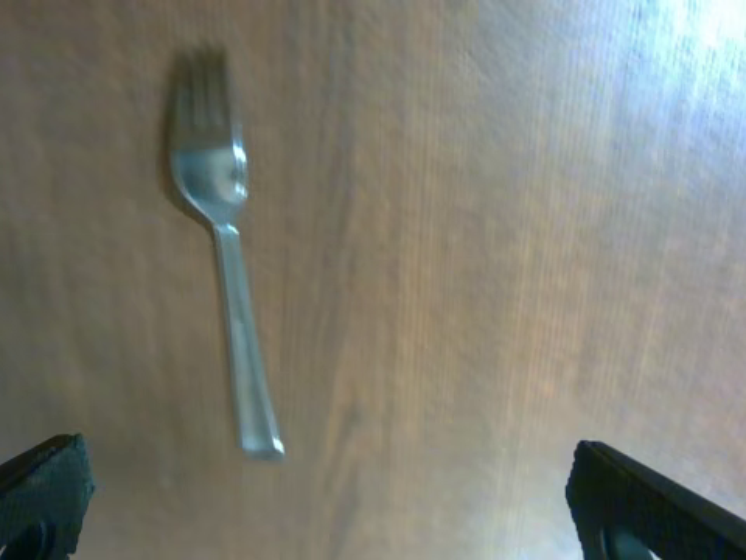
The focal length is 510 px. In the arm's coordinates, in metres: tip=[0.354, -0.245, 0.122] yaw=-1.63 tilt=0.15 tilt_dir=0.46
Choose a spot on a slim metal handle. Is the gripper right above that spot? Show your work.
Slim metal handle: pixel (261, 445)
Where the gripper would land: (349, 272)
Gap right in the picture ≈ -0.041 m
Gap up in the picture ≈ -0.091 m
Picture right, in the arm's axes = (cos(yaw), sin(yaw)) = (cos(-1.63), sin(-1.63)) = (-0.059, -0.998)
Picture up, in the arm's axes = (-sin(yaw), cos(yaw)) = (0.998, -0.059)
Move = gap right × picture right + gap up × picture up = -0.041 × (-0.059, -0.998) + (-0.091) × (0.998, -0.059) = (-0.088, 0.046) m
New position = tip + move = (0.354, -0.245) + (-0.088, 0.046) = (0.266, -0.199) m
Length of the move = √((-0.088)² + 0.046²) = 0.099 m
Lined up (within 0.02 m)? 0.099 ≥ 0.02, so no
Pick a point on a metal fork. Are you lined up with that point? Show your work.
Metal fork: pixel (207, 139)
Where the gripper would land: (349, 272)
Gap right in the picture ≈ -0.058 m
Gap up in the picture ≈ 0.055 m
Picture right, in the arm's axes = (cos(yaw), sin(yaw)) = (cos(-1.63), sin(-1.63)) = (-0.059, -0.998)
Picture up, in the arm's axes = (-sin(yaw), cos(yaw)) = (0.998, -0.059)
Move = gap right × picture right + gap up × picture up = -0.058 × (-0.059, -0.998) + 0.055 × (0.998, -0.059) = (0.058, 0.055) m
New position = tip + move = (0.354, -0.245) + (0.058, 0.055) = (0.412, -0.190) m
Length of the move = √(0.058² + 0.055²) = 0.080 m
Lined up (within 0.02 m)? 0.080 ≥ 0.02, so no
